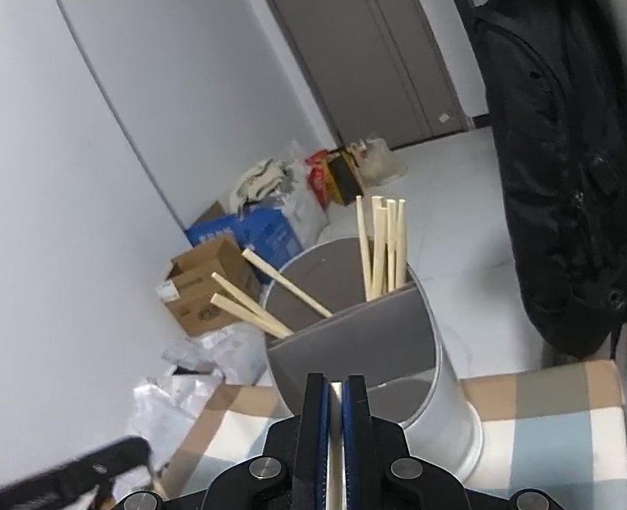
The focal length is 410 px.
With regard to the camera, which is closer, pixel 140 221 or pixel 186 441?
pixel 186 441

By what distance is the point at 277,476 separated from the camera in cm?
7.5

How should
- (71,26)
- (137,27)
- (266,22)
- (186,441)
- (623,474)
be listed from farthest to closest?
(266,22)
(137,27)
(71,26)
(186,441)
(623,474)

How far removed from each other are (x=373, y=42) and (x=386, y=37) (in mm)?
81

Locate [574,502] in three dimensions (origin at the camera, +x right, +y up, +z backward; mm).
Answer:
(172, -162, -190)

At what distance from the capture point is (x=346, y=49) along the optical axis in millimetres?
2224

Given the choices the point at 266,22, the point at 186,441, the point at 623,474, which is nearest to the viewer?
the point at 623,474

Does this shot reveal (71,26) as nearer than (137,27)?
Yes

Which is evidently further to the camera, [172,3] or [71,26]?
[172,3]

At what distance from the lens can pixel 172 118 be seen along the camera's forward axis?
1492 millimetres

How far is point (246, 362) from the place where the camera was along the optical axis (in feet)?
3.674

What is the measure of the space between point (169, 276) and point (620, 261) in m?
1.232

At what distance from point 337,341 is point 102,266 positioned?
108.9 centimetres

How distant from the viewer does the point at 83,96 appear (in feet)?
3.708

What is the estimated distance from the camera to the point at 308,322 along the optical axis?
10.97 inches

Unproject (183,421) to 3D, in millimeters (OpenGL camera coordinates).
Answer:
(-326, -403, -901)

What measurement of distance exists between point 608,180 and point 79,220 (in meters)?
1.248

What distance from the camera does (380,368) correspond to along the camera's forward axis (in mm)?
261

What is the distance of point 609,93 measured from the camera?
26.5 cm

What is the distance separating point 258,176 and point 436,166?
935mm

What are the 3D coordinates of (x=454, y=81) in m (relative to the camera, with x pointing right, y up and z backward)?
(0.805, 1.022, -2.115)

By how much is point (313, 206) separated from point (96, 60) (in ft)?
3.524

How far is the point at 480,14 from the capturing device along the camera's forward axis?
0.342 meters
